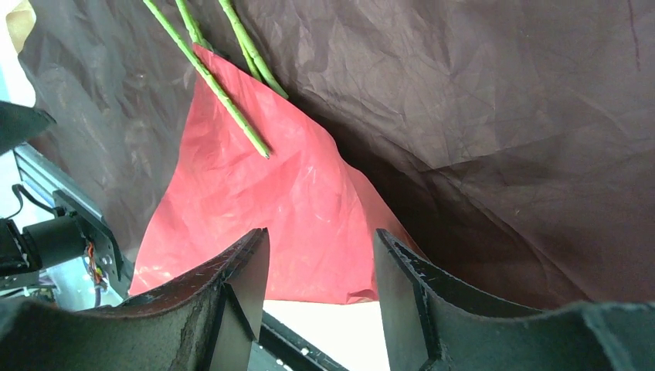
Operator: Give me the difference in range between point (315, 229) and point (195, 282), the first being farther. Give it in centimetres. Return JSON.
Robot: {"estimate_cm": 11.3}
Operator: Work out whether point (391, 131) or point (63, 171) is the more distant one. Return JSON.
Robot: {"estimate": "point (63, 171)"}
Operator: From the camera, how far is point (585, 201)? Give it in centimetres. Return JSON.
Robot: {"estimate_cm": 12.5}
Operator: What distance is there between point (391, 131) and point (315, 229)? Give it in centimetres. Return JSON.
Robot: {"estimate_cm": 7.3}
